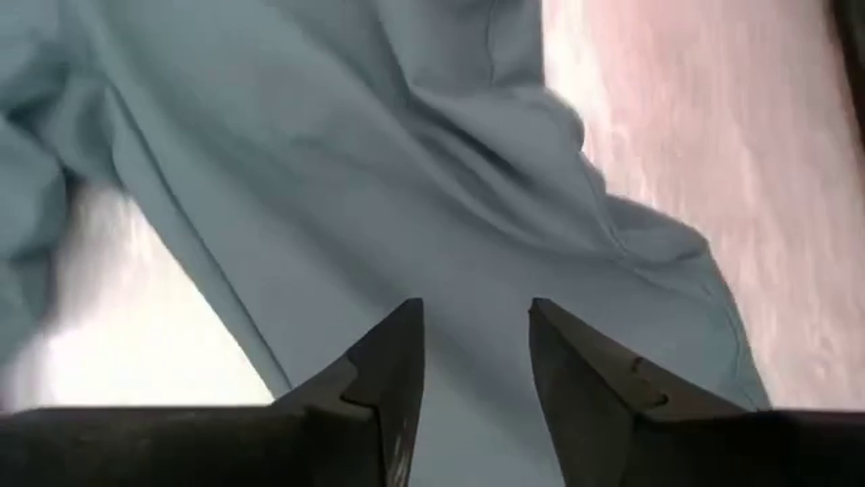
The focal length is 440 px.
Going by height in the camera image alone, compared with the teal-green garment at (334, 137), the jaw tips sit lower.
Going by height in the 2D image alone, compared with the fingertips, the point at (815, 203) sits higher.
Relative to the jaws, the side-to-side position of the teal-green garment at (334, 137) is 6 centimeters left.
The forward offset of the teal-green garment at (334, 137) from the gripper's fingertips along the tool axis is 14 centimeters.
